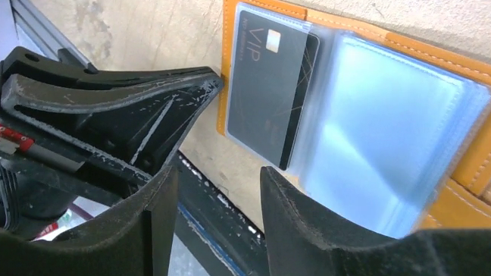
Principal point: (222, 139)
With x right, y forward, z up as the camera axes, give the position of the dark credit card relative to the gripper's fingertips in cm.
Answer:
(3.0, 3.2, 5.6)
